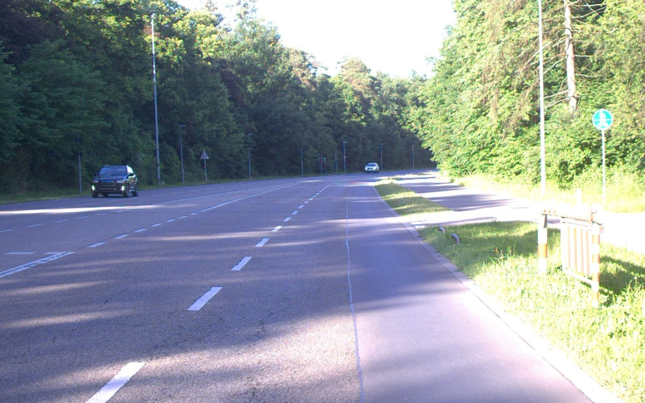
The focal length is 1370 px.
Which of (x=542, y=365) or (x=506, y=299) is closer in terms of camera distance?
(x=542, y=365)

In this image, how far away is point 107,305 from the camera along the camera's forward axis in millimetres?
15463

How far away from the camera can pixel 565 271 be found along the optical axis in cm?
1903

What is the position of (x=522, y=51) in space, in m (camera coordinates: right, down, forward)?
(9.29, -6.94, 63.24)

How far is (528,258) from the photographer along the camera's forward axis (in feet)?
70.8

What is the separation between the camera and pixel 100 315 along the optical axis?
14.4 m

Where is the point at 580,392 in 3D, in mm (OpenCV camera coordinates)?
(1818, 1341, 9633)

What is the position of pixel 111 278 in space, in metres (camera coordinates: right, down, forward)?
(-2.96, 1.07, 19.18)

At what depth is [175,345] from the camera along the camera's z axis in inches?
475

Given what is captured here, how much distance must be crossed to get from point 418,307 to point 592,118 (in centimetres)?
3705

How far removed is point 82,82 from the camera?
260 feet

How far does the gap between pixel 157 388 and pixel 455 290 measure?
335 inches

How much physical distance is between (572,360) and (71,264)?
40.5 ft

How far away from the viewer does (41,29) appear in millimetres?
78512

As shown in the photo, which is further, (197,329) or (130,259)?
(130,259)

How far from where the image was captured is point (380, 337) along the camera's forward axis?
1262cm

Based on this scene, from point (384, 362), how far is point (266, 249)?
14.6 m

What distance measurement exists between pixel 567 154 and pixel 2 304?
4235 cm

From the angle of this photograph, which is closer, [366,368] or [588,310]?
[366,368]

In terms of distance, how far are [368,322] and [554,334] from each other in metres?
2.13

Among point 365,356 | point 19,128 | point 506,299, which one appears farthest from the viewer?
point 19,128

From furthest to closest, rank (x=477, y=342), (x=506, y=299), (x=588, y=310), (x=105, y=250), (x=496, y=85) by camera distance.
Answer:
(x=496, y=85) > (x=105, y=250) > (x=506, y=299) > (x=588, y=310) > (x=477, y=342)

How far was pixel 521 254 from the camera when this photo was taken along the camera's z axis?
23.1 meters
